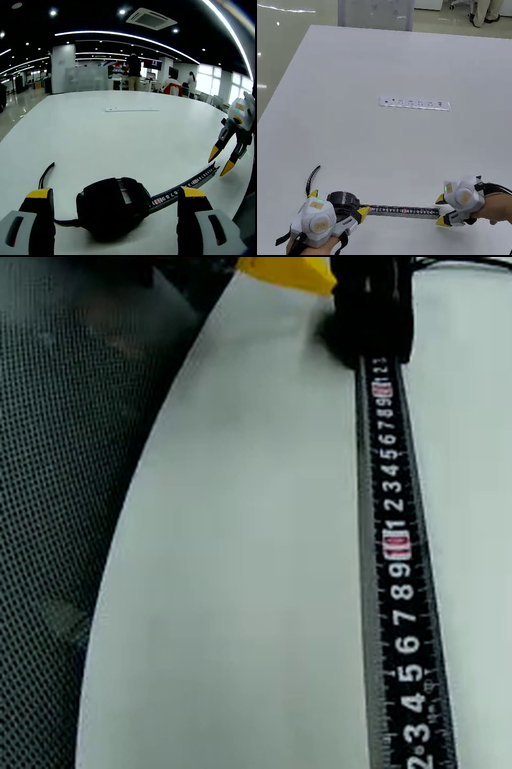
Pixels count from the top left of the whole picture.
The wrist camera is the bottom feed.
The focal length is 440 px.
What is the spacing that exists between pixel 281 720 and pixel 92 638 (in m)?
0.106

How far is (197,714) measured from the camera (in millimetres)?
161

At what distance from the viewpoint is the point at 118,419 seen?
298mm

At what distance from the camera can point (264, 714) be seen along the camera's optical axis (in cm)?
15.2

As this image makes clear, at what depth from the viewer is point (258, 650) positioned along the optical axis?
0.550ft

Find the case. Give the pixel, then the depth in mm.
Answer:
[369,272], 213 mm

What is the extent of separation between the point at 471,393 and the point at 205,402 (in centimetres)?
16.1

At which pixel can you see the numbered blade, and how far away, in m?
(402,556), 0.155 m

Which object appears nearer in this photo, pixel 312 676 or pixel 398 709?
pixel 398 709

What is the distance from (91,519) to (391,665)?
0.656 ft

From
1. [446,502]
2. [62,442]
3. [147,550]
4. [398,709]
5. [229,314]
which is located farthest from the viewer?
[229,314]

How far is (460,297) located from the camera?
288 mm

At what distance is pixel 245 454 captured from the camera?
9.34 inches

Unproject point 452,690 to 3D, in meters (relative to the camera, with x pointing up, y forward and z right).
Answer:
(-0.061, 0.132, 0.066)

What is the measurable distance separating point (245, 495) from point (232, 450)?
0.036 meters

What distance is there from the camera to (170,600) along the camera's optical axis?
19.7cm

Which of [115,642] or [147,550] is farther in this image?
[147,550]

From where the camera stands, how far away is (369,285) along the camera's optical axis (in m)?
0.215

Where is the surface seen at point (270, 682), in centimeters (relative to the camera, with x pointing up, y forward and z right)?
(-6.3, 15.8, 0.3)
